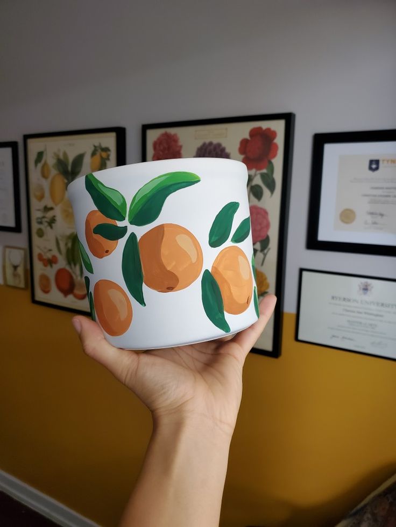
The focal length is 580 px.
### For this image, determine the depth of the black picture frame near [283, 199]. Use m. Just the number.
1.67

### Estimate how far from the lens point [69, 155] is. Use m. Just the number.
2.11

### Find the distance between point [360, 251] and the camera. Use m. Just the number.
1.58

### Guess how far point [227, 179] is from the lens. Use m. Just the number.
1.10

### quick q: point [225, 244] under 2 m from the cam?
yes

